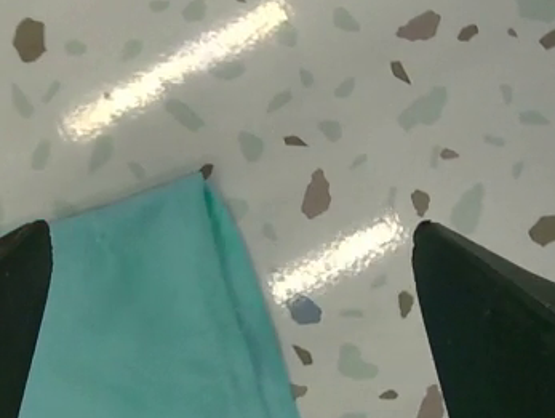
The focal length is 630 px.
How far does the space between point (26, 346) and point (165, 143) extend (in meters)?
0.160

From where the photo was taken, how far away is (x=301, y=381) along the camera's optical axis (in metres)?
0.306

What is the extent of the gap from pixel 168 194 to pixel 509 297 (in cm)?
20.1

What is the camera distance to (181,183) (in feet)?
0.928

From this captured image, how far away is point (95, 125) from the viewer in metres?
0.274

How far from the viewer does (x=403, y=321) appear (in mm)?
308

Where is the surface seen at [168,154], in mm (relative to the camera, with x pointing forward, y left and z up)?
(280, 49, 25)

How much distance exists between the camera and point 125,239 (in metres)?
0.284

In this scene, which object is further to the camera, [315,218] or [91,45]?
[315,218]

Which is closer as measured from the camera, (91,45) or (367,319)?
(91,45)

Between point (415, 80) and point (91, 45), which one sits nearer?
point (91, 45)

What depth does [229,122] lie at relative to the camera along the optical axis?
0.281 m

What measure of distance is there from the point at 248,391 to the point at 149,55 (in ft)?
0.533

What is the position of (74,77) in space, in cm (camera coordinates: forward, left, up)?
(26.9, 9.0, 5.8)

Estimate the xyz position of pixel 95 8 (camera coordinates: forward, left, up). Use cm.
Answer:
(26.5, 8.0, 8.7)

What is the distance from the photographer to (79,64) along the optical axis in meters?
0.268

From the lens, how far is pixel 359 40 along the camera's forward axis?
283 mm

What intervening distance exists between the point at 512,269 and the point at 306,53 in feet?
0.614

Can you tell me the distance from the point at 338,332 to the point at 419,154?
0.092m

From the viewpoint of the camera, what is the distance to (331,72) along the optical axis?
0.283 meters
